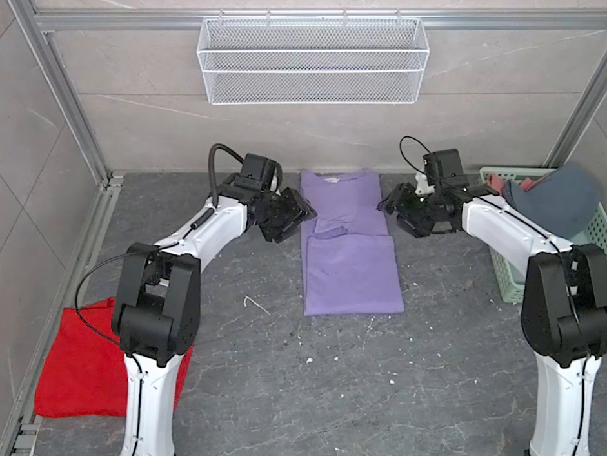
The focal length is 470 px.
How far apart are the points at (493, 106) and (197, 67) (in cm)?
68.6
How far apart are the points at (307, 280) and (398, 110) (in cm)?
46.1
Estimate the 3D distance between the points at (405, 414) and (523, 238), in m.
0.415
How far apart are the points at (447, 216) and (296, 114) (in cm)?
50.9
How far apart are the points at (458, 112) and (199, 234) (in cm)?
75.3
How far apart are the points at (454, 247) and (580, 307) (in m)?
0.513
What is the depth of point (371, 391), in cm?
87.5
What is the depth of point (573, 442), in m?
0.623
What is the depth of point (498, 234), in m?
0.666
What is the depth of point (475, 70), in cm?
104.0
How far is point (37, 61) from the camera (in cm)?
97.4
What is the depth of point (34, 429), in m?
0.845
